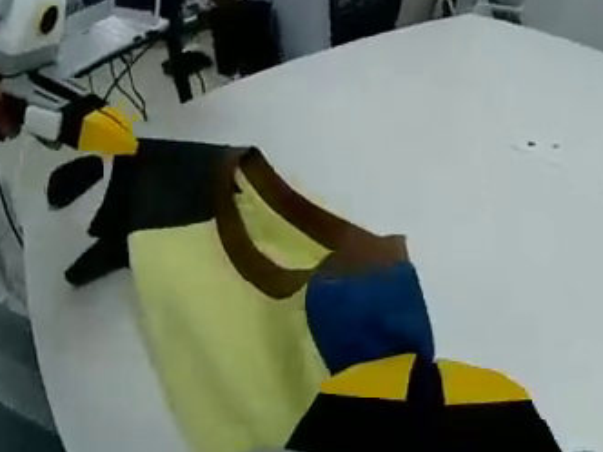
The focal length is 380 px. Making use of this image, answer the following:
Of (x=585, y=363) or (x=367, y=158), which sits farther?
(x=367, y=158)

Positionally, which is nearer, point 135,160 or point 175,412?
point 175,412

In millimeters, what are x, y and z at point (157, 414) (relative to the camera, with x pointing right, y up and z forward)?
(-115, -137, 245)

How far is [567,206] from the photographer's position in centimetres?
32.2

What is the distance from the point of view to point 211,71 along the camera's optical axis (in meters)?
2.801

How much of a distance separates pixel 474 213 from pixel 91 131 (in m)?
0.339

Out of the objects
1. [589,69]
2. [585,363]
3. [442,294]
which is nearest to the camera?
[585,363]

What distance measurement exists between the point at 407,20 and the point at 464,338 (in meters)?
2.448

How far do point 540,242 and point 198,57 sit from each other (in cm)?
315.0

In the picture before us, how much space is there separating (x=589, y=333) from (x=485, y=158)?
0.241 m

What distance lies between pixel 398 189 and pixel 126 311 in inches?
11.52

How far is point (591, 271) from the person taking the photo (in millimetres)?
261

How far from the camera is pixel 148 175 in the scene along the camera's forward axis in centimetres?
29.2

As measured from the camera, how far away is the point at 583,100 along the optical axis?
0.478 metres

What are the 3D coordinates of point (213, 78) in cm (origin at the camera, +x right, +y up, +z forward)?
(-70.8, 105.2, 267.6)

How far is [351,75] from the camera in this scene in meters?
0.610

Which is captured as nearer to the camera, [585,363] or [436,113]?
[585,363]

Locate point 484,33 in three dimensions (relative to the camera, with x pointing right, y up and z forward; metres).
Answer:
(0.422, 0.470, 0.765)

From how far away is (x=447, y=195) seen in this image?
1.188 ft

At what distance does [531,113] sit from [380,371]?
51.1 centimetres

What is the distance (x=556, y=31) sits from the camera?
188.5 centimetres

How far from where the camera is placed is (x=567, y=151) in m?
0.385

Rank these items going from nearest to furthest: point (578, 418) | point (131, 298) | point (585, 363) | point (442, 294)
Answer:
point (578, 418), point (585, 363), point (442, 294), point (131, 298)
